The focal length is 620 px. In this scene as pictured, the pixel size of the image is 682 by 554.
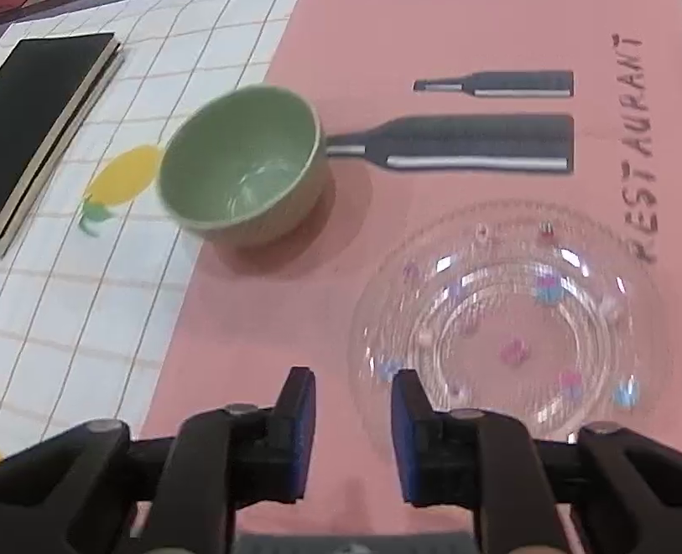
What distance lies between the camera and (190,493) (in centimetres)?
7.2

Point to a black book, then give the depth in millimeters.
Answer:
(21,139), 457 millimeters

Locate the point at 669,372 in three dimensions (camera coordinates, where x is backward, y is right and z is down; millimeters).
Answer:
(-255, 148, 45)

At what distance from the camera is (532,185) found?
322 millimetres

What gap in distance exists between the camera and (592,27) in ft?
1.190

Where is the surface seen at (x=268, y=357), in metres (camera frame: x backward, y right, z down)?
(-0.324, -0.037, 0.042)

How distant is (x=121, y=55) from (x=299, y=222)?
289 mm

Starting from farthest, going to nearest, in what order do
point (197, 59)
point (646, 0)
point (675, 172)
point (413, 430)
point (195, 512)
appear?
point (197, 59), point (646, 0), point (675, 172), point (413, 430), point (195, 512)

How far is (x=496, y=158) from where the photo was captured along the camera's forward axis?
1.105 feet

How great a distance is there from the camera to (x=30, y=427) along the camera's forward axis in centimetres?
34.9

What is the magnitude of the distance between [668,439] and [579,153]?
0.161 m

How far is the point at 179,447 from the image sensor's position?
0.085 m

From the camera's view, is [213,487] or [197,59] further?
[197,59]

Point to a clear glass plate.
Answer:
(507, 311)

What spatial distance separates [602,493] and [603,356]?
21.2 centimetres

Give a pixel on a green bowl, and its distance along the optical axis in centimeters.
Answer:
(241, 167), 36.8 centimeters

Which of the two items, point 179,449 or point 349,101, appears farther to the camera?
point 349,101

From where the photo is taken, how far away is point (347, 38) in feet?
1.393

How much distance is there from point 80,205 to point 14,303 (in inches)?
3.41

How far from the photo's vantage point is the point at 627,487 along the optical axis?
0.071 meters
